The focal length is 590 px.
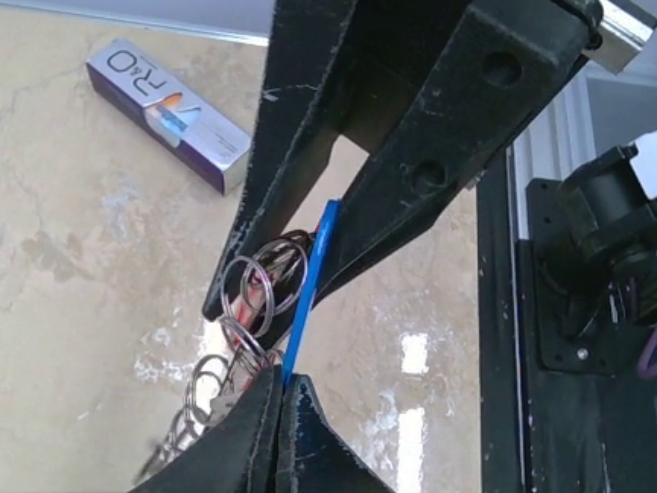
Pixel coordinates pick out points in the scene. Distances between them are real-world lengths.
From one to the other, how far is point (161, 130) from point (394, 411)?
0.335 m

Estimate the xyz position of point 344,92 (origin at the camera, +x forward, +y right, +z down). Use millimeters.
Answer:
(169, 4, -43)

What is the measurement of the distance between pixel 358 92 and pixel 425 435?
0.371 meters

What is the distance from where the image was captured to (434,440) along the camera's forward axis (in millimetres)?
481

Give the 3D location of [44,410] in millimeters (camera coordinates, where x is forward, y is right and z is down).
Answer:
(457, -225, 130)

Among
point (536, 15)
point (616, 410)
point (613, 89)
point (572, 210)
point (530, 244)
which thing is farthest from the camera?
point (613, 89)

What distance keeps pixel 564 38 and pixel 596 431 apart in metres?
0.464

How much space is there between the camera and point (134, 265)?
0.525 m

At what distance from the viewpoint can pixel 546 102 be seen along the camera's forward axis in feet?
0.404

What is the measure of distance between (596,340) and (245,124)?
0.396m

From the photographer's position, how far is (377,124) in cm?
18.7

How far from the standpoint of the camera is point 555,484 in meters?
0.470

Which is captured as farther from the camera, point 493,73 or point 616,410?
point 616,410

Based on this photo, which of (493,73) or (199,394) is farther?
(199,394)

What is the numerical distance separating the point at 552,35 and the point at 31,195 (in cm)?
53.8

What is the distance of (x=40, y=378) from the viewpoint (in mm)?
468

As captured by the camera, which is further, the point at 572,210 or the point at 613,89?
the point at 613,89

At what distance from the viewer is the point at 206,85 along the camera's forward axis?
2.075ft

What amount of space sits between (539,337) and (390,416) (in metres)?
0.154

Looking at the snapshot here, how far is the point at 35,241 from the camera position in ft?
1.724

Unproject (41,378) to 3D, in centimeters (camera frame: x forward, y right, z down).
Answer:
(46.8, -23.3, 10.7)

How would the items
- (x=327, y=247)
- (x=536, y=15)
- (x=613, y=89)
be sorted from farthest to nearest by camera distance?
(x=613, y=89)
(x=327, y=247)
(x=536, y=15)

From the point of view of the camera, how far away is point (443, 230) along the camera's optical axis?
58.0 cm
